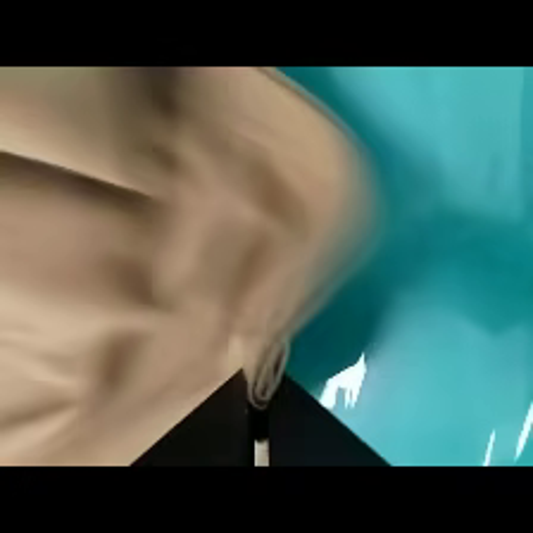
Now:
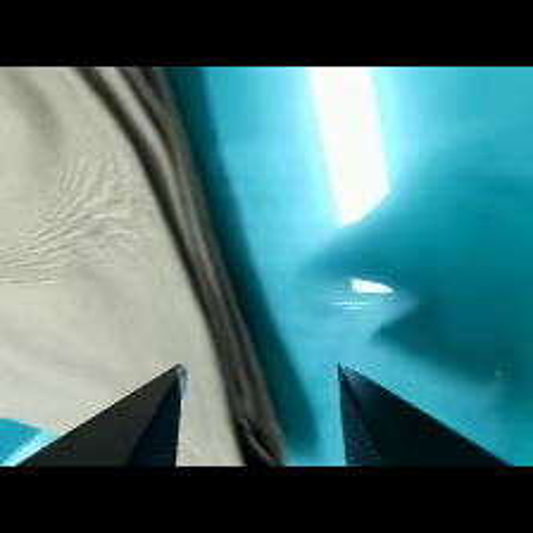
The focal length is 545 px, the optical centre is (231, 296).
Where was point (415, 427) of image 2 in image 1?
on the gripper
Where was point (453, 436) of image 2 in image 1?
on the gripper
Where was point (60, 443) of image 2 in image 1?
on the gripper
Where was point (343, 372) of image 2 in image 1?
on the gripper
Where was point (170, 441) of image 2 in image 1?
on the gripper
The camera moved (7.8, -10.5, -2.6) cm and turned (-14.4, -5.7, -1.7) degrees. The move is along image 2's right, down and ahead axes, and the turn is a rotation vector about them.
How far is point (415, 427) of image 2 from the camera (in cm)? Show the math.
Same point in image 1: it moves with the camera, so can't triangulate
Depth by eye ≈ 12.0 cm
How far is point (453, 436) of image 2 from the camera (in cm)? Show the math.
Same point in image 1: it moves with the camera, so can't triangulate
Depth by eye ≈ 11.5 cm
